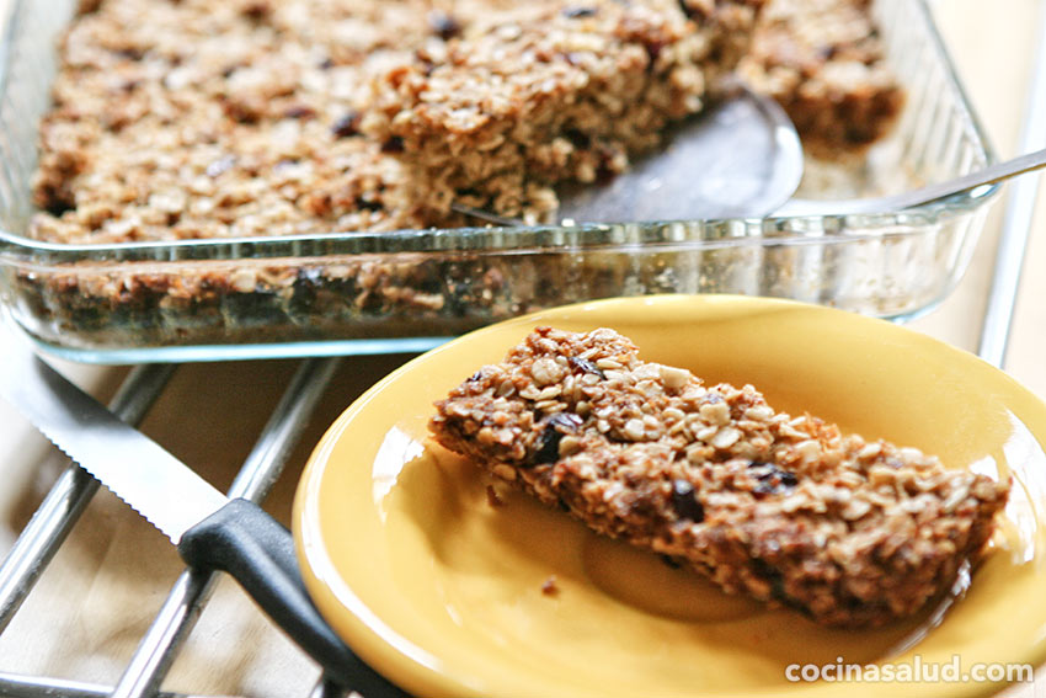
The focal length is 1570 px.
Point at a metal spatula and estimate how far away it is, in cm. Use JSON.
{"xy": [697, 170], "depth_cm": 40.8}
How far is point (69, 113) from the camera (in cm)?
43.5
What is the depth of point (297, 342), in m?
0.375
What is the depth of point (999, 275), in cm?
40.6
